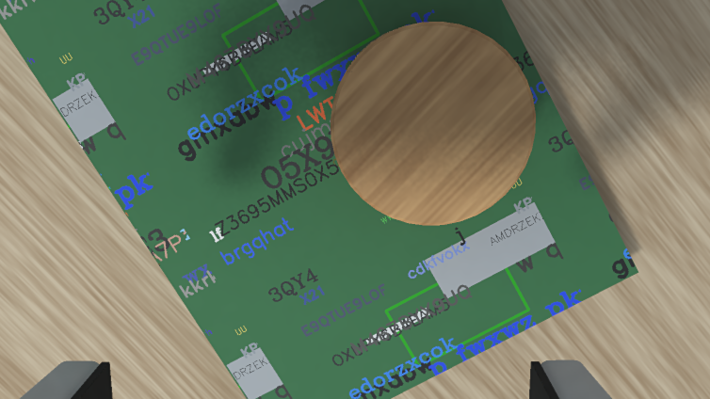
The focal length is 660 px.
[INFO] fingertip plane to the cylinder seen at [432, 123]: 3.8 centimeters
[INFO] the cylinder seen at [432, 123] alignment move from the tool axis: right by 2.6 centimeters / up by 4.9 centimeters
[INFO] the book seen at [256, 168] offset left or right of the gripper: left by 2.3 centimeters
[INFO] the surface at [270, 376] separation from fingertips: 7.7 centimeters
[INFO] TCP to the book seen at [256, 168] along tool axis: 6.5 centimeters
